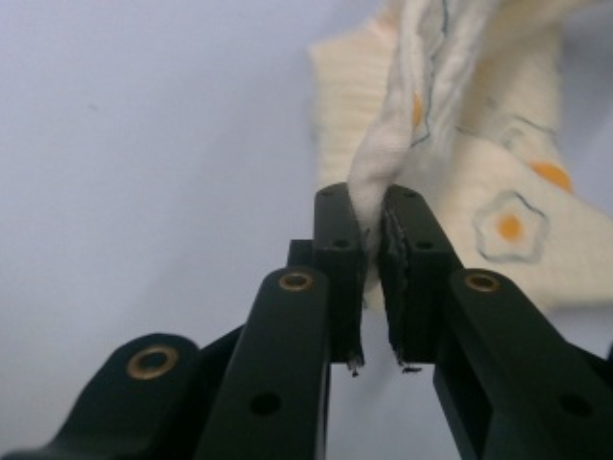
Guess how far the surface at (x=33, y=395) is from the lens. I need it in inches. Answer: 7.0 in from the camera.
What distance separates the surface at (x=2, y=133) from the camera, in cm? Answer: I'd say 22.1 cm.
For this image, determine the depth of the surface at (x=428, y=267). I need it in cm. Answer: I'd estimate 8.0 cm.
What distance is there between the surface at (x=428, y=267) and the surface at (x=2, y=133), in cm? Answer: Estimated: 23.4 cm.
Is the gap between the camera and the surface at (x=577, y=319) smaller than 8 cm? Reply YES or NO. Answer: NO
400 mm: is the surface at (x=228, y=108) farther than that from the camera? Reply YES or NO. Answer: NO
